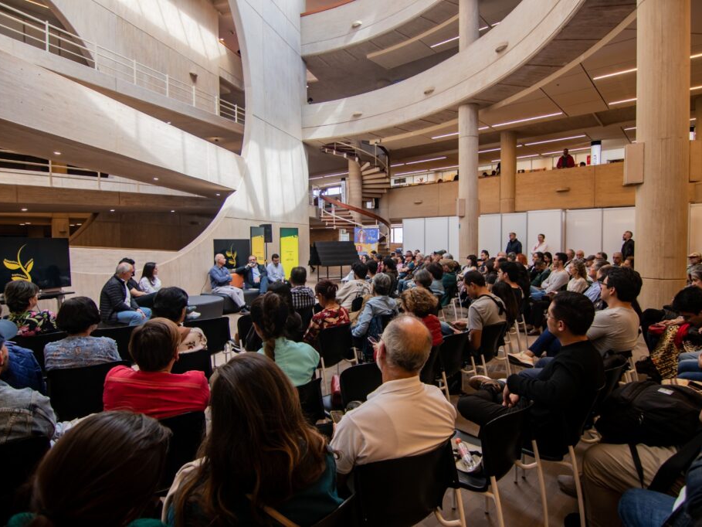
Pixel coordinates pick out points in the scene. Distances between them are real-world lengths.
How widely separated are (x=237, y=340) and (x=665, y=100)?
5.35 meters

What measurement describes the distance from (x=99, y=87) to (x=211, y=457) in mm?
11339

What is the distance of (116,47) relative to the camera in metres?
10.4

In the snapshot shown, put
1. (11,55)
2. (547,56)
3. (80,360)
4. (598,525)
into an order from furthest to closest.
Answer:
(547,56), (11,55), (80,360), (598,525)

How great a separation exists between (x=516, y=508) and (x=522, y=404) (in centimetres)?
58

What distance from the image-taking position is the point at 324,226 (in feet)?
52.9

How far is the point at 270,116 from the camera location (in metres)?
12.2

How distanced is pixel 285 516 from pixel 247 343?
7.17 ft

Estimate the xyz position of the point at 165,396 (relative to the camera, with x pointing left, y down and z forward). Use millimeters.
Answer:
(894, 644, 1858)

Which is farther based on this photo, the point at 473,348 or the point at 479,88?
the point at 479,88

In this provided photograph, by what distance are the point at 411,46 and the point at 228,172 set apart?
790 centimetres

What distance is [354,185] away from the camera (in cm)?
1613

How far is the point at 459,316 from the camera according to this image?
7546 millimetres

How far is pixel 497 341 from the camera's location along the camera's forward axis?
150 inches

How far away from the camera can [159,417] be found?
6.03 ft

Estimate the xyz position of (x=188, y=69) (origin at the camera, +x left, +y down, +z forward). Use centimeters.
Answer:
(528, -628, 1246)

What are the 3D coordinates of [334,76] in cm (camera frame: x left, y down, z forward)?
(68, -806, 1639)

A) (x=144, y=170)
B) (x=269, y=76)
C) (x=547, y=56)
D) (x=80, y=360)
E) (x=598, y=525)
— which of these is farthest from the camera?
(x=269, y=76)

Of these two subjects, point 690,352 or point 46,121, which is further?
point 46,121

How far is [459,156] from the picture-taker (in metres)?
10.5

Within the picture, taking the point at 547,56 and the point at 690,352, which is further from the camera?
the point at 547,56

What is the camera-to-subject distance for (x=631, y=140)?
14.6m

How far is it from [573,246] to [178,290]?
10.9m
